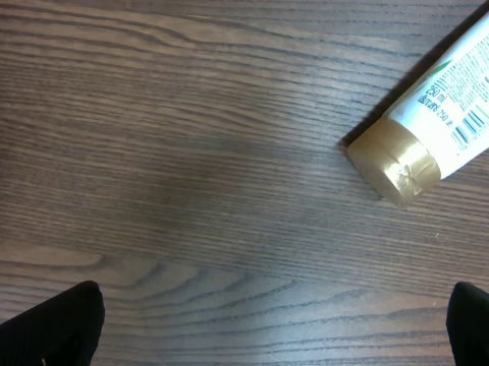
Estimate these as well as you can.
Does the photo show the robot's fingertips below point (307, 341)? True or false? False.
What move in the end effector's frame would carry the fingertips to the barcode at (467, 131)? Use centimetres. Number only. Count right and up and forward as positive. (10.2, 2.2, 9.4)
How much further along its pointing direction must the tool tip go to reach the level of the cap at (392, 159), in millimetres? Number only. 90
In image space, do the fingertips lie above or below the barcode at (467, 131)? Below.
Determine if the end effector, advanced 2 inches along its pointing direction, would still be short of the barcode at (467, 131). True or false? True.
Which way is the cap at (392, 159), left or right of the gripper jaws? right
